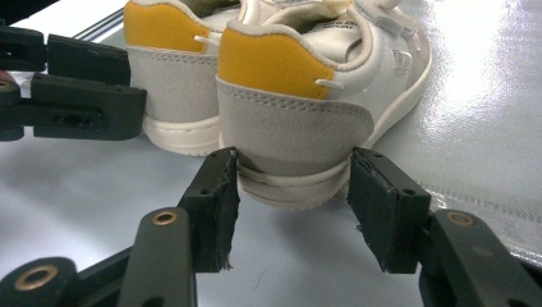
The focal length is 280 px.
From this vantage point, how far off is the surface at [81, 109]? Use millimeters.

approximately 113 mm

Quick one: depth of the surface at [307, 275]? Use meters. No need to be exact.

approximately 0.11 m

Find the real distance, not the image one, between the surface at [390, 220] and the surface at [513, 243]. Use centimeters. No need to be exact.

approximately 8 cm

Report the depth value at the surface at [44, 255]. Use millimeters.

approximately 134 mm

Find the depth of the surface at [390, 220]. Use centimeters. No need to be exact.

approximately 7 cm

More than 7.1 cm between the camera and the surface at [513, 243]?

yes

